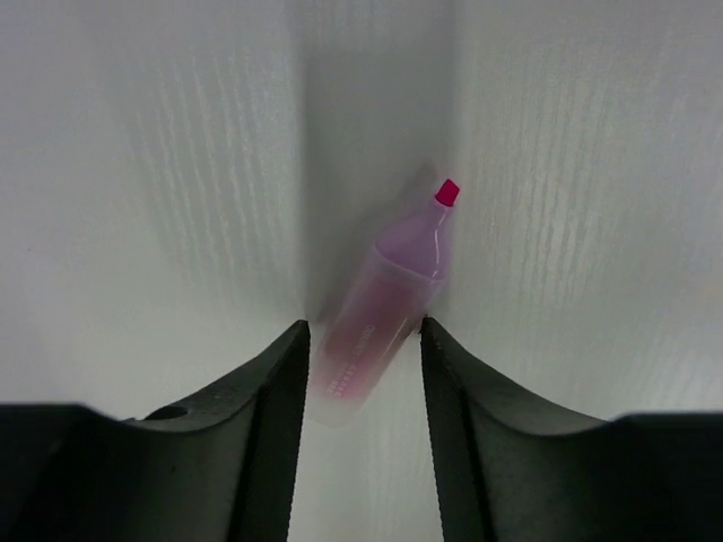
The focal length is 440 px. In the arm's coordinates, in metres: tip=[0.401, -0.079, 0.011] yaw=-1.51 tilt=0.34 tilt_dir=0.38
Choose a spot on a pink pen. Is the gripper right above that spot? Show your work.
Pink pen: at (404, 268)
Spot straight below the gripper: (362, 327)
Offset right in the image ≈ 0.014 m
Offset up in the image ≈ 0.028 m
Image right, in the arm's axes = (cos(yaw), sin(yaw)) = (cos(-1.51), sin(-1.51)) = (0.061, -0.998)
Image up, in the arm's axes = (-sin(yaw), cos(yaw)) = (0.998, 0.061)
Move = offset right × image right + offset up × image up = 0.014 × (0.061, -0.998) + 0.028 × (0.998, 0.061) = (0.029, -0.012) m
Goal = tip + move = (0.401, -0.079) + (0.029, -0.012) = (0.430, -0.091) m
Length of the move = √(0.029² + (-0.012)²) = 0.031 m
Lined up (within 0.02 m)? 0.031 ≥ 0.02, so no
